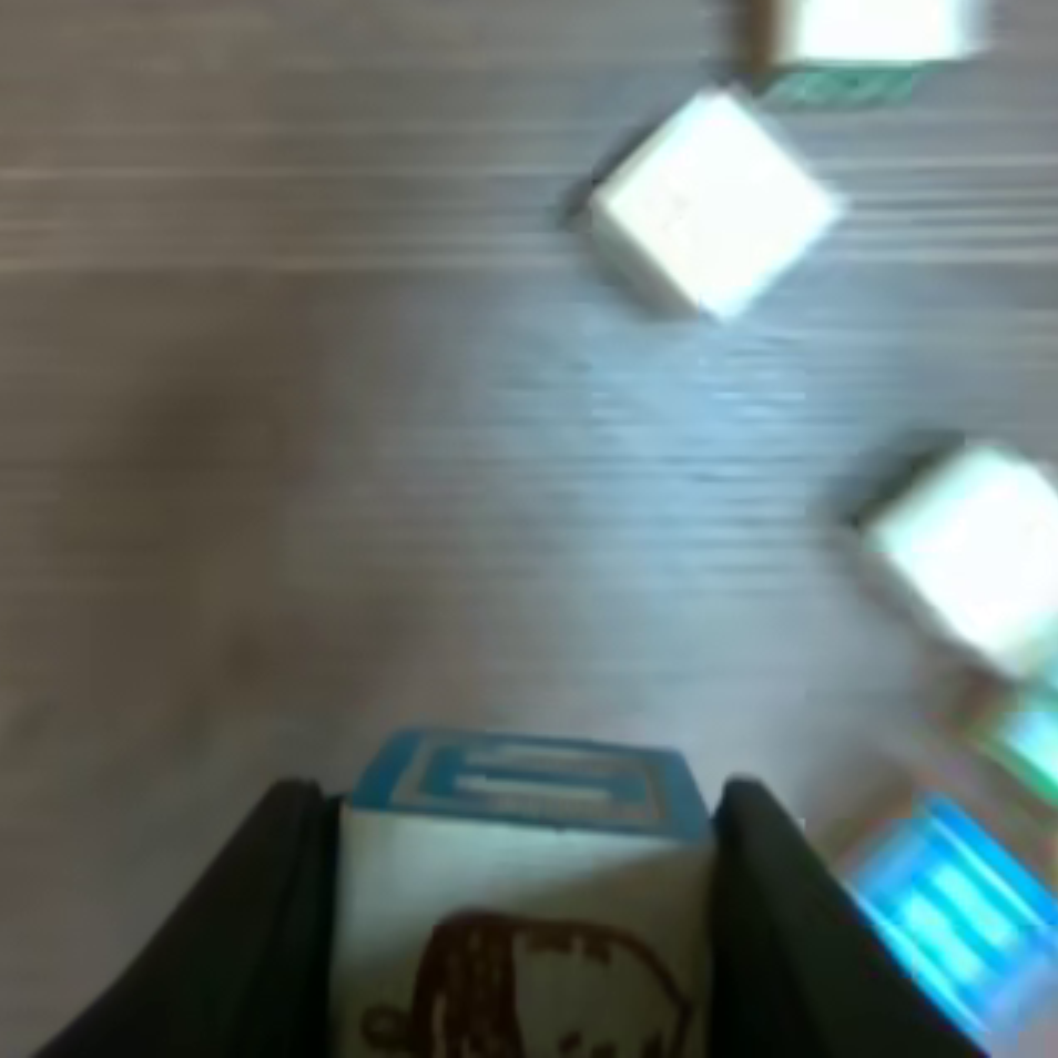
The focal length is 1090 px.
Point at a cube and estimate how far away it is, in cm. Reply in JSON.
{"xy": [710, 207], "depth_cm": 19.6}
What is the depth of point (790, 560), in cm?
23.1
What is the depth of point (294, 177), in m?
0.226
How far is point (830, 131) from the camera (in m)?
0.227
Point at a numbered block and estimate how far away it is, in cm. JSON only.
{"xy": [527, 853], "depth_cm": 8.1}
